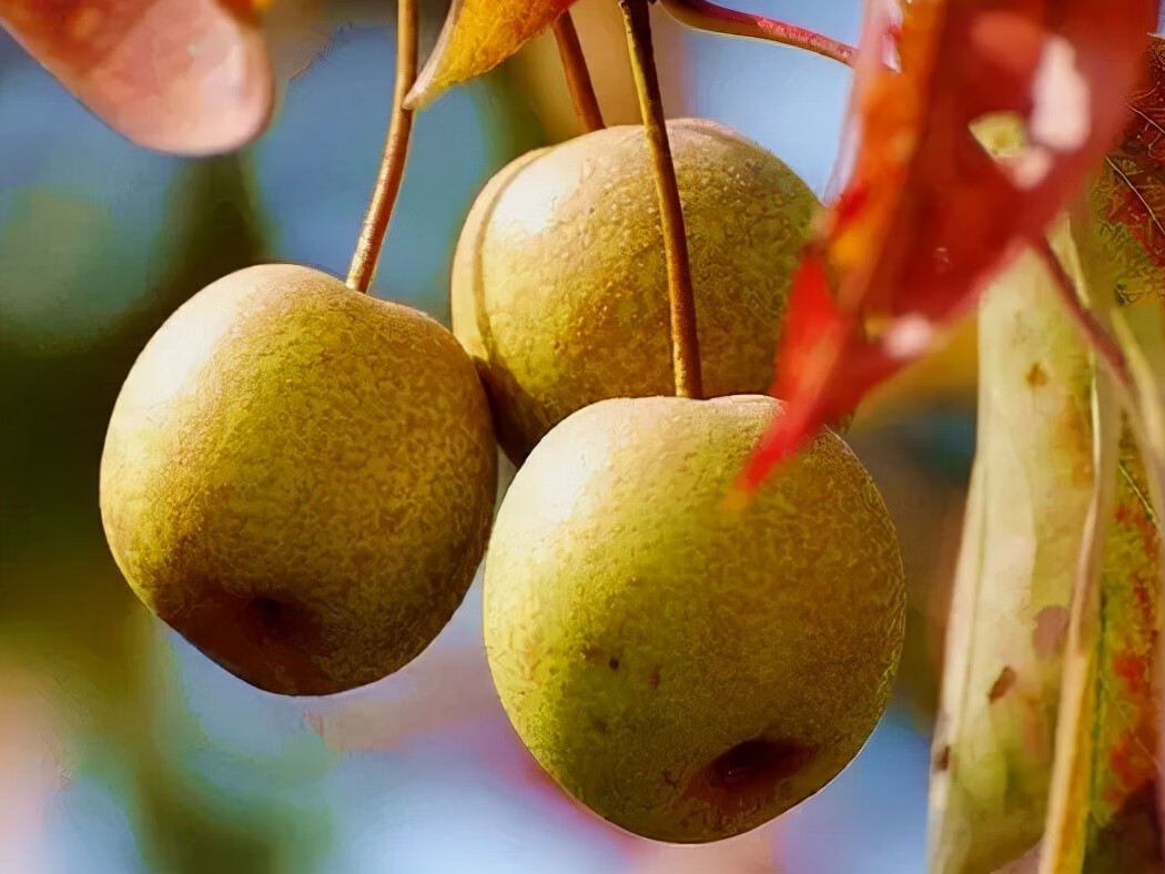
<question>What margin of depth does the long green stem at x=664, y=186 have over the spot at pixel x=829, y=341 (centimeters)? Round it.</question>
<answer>Around 7 cm.</answer>
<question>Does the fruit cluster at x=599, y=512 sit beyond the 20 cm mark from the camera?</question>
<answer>No.</answer>
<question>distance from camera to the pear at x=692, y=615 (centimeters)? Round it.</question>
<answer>Around 16 cm.</answer>
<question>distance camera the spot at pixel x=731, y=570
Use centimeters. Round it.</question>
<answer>Around 16 cm.</answer>
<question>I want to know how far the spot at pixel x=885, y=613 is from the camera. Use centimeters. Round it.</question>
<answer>Around 16 cm.</answer>
